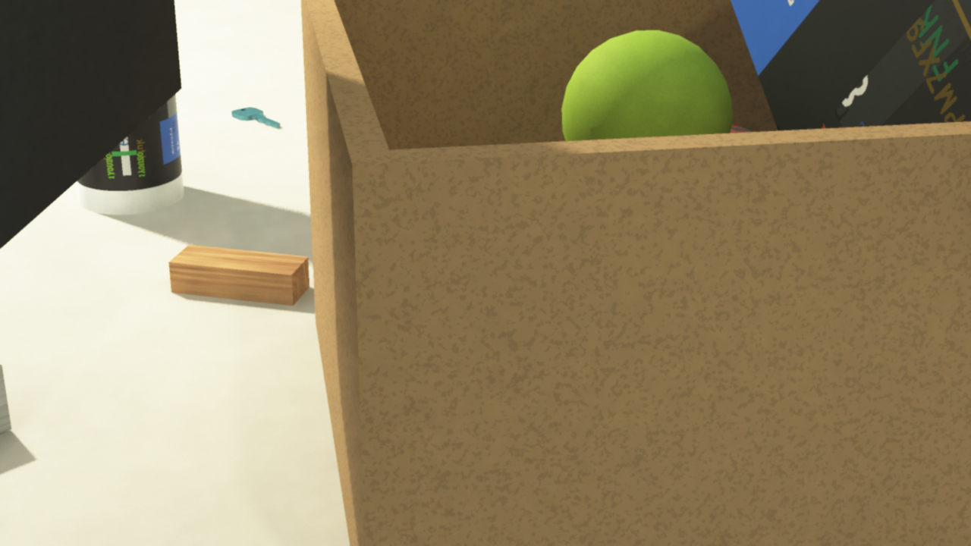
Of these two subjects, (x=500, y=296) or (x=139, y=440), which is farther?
(x=139, y=440)

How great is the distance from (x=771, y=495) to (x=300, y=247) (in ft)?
1.267

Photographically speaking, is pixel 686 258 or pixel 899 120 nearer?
pixel 686 258

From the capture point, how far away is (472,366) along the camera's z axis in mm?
398

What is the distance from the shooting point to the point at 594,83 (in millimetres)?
508

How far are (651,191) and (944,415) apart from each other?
0.132 meters

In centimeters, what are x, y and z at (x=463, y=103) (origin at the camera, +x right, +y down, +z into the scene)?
(-1.0, -7.8, 62.6)

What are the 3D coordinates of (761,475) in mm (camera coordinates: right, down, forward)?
(88, 65, 433)

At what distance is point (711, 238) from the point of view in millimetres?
396

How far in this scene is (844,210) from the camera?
1.312 feet

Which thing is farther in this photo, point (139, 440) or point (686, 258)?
point (139, 440)

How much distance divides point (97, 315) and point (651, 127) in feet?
1.043

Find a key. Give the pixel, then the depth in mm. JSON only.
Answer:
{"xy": [253, 115], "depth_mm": 979}

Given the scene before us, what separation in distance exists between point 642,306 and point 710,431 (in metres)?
0.051

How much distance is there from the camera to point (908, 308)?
1.370 feet

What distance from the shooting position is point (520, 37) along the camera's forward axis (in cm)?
61.9

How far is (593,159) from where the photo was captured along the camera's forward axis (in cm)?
37.9

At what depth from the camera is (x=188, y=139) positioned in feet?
3.074
